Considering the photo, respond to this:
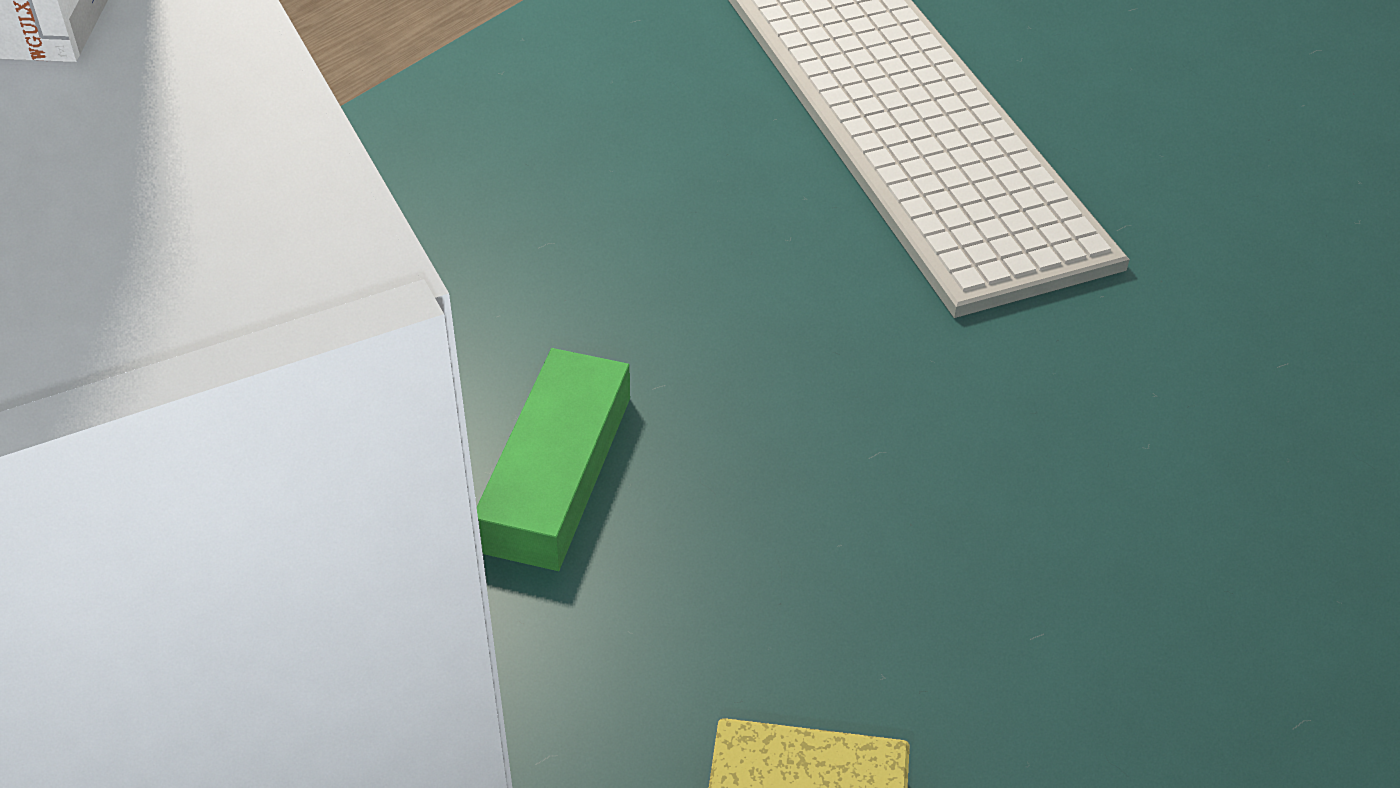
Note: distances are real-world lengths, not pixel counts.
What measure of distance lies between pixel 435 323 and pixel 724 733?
1.675ft

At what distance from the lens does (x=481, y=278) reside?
1.113 metres

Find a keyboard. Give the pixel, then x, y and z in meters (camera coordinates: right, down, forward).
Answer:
[933, 151], at (0.165, -0.172, 1.186)

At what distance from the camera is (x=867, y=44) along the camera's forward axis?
4.179 feet

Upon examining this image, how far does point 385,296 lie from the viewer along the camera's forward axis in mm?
372

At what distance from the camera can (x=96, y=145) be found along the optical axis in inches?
16.04

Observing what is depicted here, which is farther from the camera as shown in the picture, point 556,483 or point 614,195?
point 614,195

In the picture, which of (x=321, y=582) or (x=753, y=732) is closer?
(x=321, y=582)

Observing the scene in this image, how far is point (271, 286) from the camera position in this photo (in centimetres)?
37.4

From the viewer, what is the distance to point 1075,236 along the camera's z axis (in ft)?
3.696

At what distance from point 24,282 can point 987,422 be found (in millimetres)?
736

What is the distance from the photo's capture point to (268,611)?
408 millimetres

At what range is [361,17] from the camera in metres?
2.516

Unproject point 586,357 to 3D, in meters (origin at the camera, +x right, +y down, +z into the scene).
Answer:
(-0.069, -0.022, 1.020)

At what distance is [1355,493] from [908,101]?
43.0 centimetres

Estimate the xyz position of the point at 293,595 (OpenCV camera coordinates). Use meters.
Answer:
(-0.099, 0.049, 0.408)

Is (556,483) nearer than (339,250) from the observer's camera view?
No

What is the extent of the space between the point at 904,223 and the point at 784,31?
231 mm
